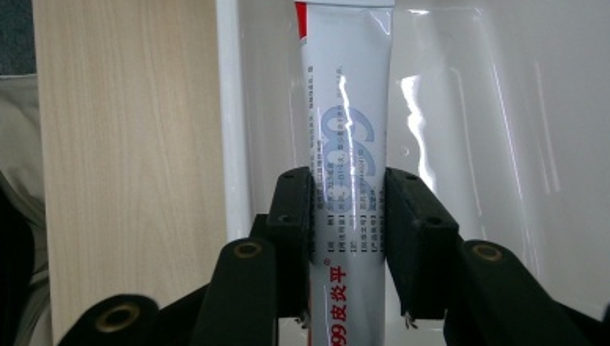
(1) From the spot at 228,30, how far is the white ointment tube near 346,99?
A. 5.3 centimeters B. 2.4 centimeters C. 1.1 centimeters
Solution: A. 5.3 centimeters
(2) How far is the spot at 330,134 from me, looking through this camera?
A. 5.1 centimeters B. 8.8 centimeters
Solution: B. 8.8 centimeters
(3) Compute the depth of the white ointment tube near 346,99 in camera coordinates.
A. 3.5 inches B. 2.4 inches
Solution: A. 3.5 inches
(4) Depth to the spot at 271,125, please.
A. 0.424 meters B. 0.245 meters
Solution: B. 0.245 meters
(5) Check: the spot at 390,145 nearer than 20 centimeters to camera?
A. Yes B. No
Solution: B. No
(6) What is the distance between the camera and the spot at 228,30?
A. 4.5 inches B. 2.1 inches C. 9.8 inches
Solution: A. 4.5 inches
